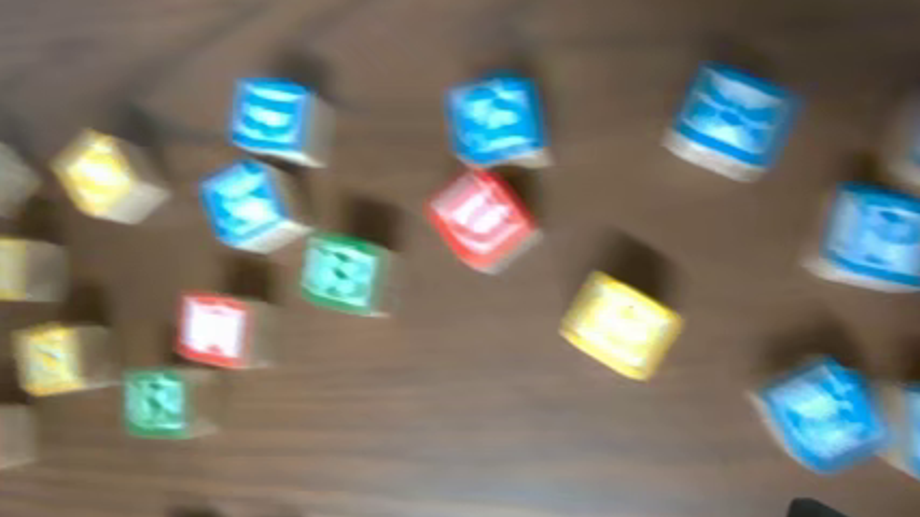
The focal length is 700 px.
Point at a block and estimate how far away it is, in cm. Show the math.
Position in the image: (619, 326)
Endpoints: (600, 361), (641, 293)
Size in the image = √((641 - 600)² + (361 - 293)²) = 79 px
True size ≈ 3.1 cm
Distance from the camera = focal length · true size / size in the image = 700 · 3.1 / 79 = 27.5 cm
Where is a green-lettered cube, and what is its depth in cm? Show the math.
Position in the image: (345, 270)
Endpoints: (302, 267), (390, 281)
Size in the image = √((390 - 302)² + (281 - 267)²) = 89 px
True size ≈ 3.9 cm
Distance from the camera = focal length · true size / size in the image = 700 · 3.9 / 89 = 30.7 cm
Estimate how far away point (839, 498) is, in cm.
28.2
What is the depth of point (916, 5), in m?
0.28
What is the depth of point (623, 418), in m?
0.30
